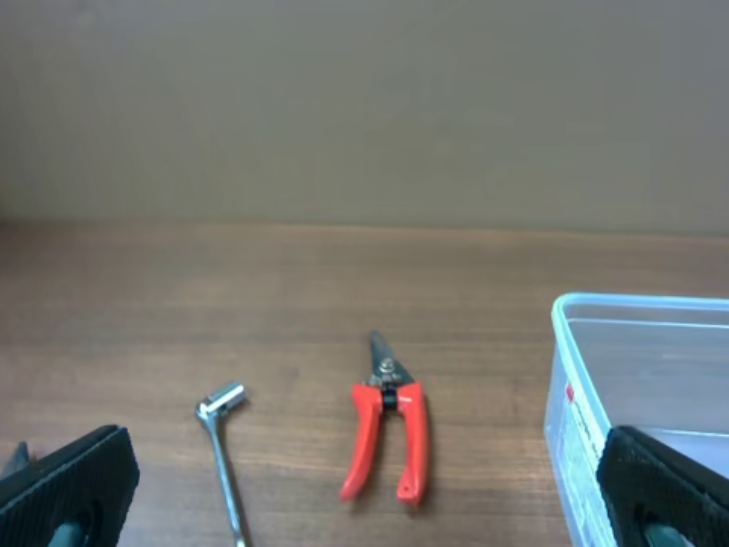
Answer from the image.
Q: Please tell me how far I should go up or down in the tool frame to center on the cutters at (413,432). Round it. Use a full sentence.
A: The gripper should go 6 inches down.
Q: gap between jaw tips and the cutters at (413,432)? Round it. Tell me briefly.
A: Distance from the fingertips to the cutters at (413,432): 9 inches.
